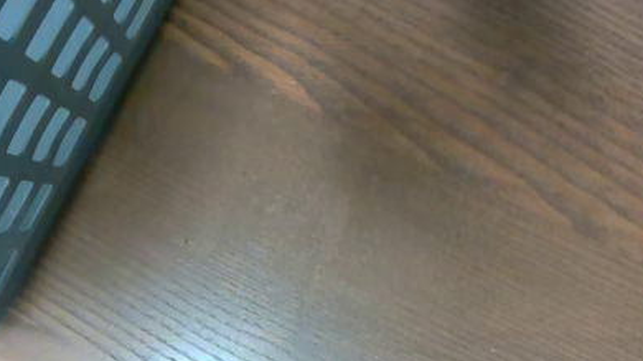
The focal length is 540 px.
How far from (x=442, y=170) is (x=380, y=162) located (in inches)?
1.46

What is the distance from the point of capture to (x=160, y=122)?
32.0 centimetres

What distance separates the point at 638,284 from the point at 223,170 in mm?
253

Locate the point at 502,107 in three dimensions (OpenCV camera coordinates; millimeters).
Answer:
(107, -43, 320)

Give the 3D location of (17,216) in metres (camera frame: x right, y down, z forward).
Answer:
(-0.141, 0.017, 0.248)

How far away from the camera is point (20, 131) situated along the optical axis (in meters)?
0.214

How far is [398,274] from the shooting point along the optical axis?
1.010ft

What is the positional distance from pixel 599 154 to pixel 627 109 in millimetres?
32

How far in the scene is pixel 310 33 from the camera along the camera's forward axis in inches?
12.82

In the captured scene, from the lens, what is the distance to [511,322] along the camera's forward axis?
0.997 feet

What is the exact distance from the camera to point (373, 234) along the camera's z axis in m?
0.311

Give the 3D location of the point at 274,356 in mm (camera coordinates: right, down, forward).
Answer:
(-27, 102, 302)

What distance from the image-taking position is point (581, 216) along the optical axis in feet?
1.021

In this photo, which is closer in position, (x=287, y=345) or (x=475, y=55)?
(x=287, y=345)

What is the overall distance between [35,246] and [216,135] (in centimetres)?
11.7

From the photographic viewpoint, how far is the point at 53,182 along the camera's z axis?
272 millimetres

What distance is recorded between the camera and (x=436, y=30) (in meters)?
0.326

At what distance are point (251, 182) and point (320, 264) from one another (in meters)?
0.063

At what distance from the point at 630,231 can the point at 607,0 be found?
14.0 cm
